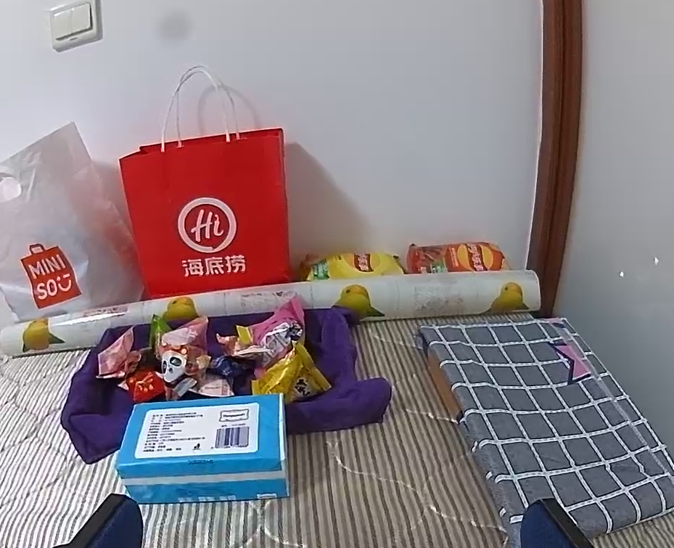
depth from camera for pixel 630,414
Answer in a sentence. In this image, the depth of pixel 630,414 is roughly 41.7 cm.
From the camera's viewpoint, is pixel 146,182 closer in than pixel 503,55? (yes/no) yes
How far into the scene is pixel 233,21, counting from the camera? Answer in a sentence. From where the picture was taken, pixel 233,21 is about 61.5 cm away.
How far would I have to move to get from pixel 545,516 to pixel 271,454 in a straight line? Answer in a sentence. The distance of pixel 545,516 from pixel 271,454 is about 29.6 cm.
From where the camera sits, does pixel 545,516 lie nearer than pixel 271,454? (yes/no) yes
